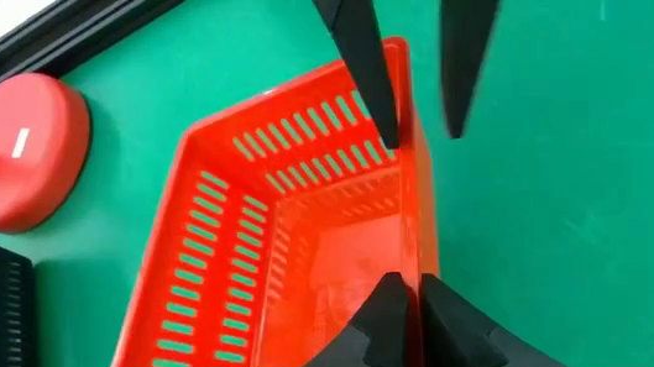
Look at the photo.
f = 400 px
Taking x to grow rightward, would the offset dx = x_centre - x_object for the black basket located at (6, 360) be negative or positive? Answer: positive
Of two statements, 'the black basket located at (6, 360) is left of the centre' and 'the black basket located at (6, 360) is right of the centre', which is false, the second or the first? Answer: the second
